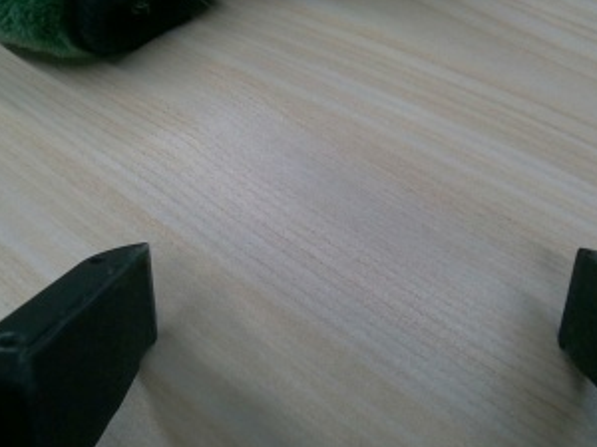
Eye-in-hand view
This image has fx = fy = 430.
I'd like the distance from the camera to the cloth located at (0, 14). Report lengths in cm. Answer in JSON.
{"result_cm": 12.1}
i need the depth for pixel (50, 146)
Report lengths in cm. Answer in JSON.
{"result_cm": 12.6}
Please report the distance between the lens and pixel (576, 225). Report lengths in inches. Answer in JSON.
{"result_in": 4.3}
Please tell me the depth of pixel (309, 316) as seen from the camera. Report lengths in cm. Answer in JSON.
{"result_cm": 10.0}
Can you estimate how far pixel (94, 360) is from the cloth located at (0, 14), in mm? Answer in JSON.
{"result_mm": 109}
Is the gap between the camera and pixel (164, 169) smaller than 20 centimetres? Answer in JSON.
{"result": true}
